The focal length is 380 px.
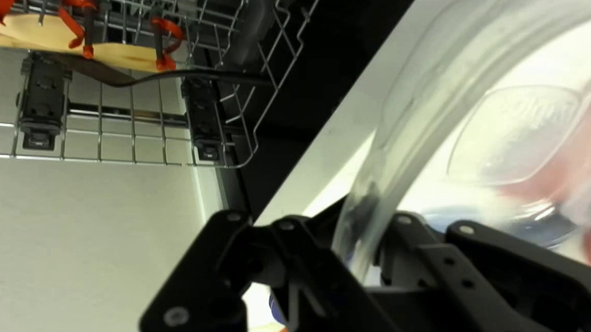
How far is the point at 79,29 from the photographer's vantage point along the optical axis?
1.443 ft

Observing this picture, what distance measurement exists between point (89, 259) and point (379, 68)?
0.48 metres

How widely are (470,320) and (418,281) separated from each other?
0.093 feet

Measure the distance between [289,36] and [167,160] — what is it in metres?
0.25

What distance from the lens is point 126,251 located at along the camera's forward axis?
0.56 meters

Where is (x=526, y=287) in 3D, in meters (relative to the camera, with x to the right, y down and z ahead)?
(0.064, 0.034, 0.105)

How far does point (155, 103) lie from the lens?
1.903 feet

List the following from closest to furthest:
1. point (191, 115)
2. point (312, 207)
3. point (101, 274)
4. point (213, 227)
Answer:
point (213, 227), point (312, 207), point (101, 274), point (191, 115)

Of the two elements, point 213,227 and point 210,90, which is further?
point 210,90

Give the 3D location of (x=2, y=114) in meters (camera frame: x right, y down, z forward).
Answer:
(-0.355, -0.063, 0.456)

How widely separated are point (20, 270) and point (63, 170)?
0.532 ft

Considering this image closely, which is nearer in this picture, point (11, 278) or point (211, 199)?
point (11, 278)

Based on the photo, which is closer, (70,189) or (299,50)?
(299,50)

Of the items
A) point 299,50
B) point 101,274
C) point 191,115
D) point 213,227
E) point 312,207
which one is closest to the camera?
point 213,227

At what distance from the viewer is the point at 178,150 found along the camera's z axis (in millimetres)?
575

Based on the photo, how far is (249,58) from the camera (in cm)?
57.9

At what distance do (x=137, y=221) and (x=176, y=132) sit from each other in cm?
15.3

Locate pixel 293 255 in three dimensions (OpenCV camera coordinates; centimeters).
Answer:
(-0.1, 2.6, 10.9)

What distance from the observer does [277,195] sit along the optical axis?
334mm

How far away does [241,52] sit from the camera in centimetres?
58.4

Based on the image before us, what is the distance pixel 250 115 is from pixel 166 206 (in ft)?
0.69

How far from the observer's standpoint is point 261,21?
1.766 feet

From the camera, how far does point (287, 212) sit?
1.039 ft
